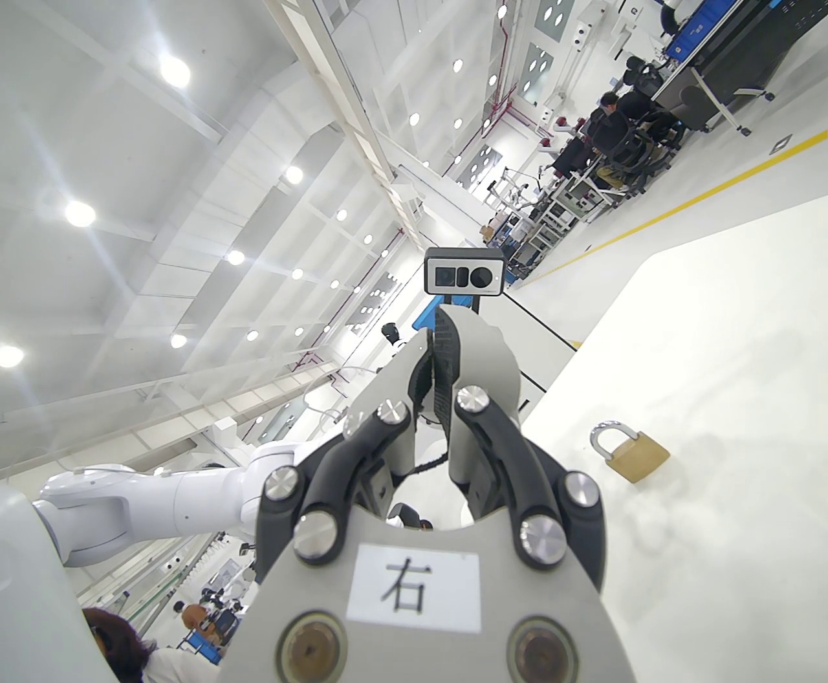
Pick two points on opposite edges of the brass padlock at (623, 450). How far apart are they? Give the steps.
Physical size ≈ 4.1 cm
Opposite edges: (611, 468), (638, 432)
Size in pixels = √((638 - 611)² + (468 - 432)²) = 45 px
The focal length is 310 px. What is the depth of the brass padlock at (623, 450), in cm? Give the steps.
Depth = focal length · physical size / size in pixels = 310 · 4.1 / 45 = 28.2 cm
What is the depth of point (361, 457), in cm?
7.4
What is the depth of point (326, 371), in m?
6.221
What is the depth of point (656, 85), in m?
3.043
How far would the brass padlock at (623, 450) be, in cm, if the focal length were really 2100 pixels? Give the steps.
Depth = focal length · physical size / size in pixels = 2100 · 4.1 / 45 = 191.3 cm
